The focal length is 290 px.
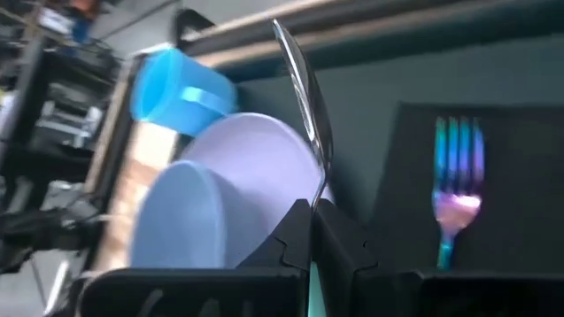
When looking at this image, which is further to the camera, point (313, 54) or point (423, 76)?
point (313, 54)

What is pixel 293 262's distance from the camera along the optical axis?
0.198 ft

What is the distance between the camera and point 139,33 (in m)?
2.88

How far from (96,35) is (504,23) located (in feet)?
15.13

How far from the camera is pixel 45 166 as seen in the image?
915 mm

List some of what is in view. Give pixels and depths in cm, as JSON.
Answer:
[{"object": "teal-handled fork", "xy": [455, 190], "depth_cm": 18.3}, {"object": "spoon", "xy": [304, 83], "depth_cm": 11.7}]

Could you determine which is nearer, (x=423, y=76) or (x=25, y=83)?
(x=423, y=76)

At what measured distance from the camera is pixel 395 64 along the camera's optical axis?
0.767 ft

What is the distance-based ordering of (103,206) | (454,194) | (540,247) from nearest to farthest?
(540,247)
(454,194)
(103,206)

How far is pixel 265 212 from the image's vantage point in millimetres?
280

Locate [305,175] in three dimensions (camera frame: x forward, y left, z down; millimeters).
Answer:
(248, -20, 15)

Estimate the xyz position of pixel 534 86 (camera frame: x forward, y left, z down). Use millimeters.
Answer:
(171, -151, -43)

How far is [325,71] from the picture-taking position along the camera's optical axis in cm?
28.1

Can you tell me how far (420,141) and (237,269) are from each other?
0.20 metres

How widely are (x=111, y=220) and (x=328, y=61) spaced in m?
0.51

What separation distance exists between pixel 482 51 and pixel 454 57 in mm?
17

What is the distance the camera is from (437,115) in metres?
0.20

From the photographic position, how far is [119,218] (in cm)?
52.7
